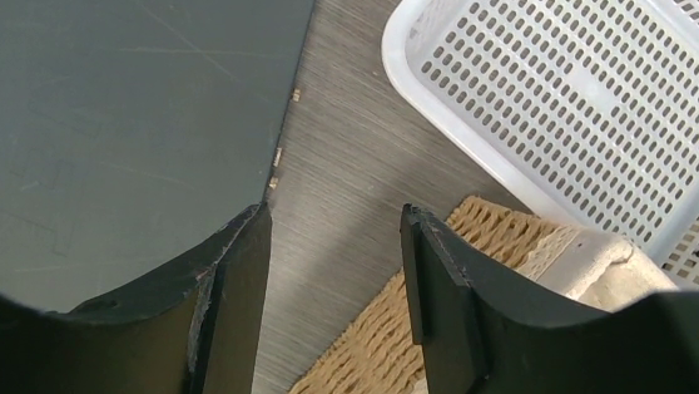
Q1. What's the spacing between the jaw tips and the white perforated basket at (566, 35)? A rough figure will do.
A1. 14in

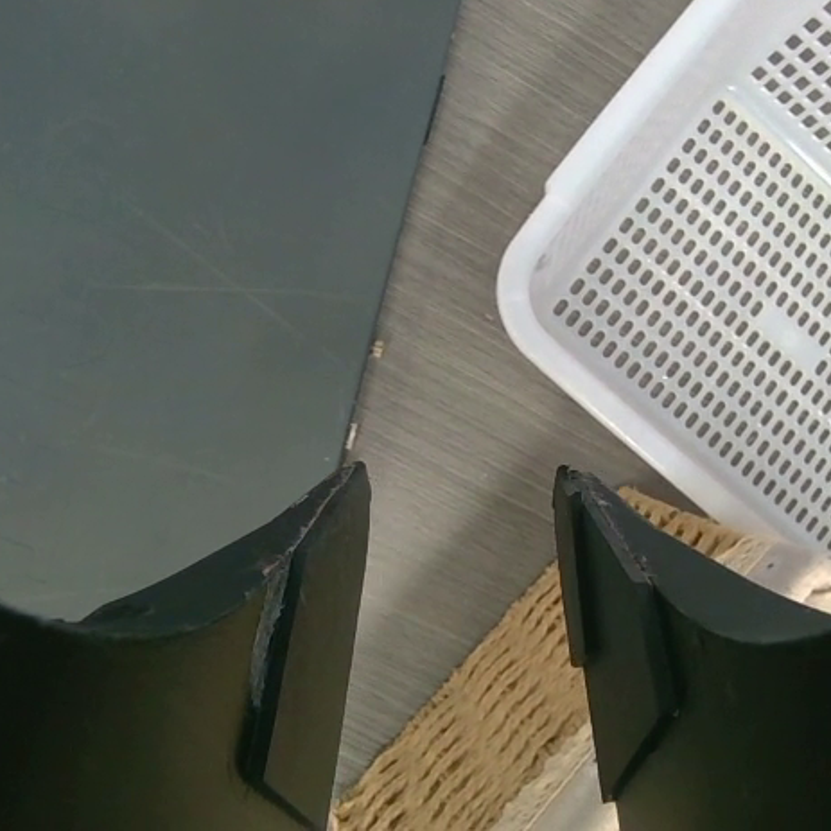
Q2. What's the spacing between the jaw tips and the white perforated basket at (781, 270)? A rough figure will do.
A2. 14in

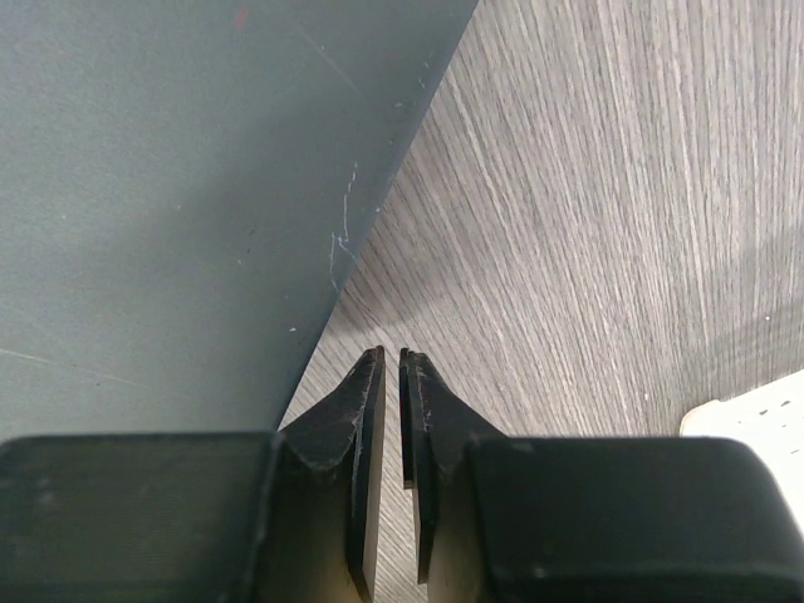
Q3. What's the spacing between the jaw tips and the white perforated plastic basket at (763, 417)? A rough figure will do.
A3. 9in

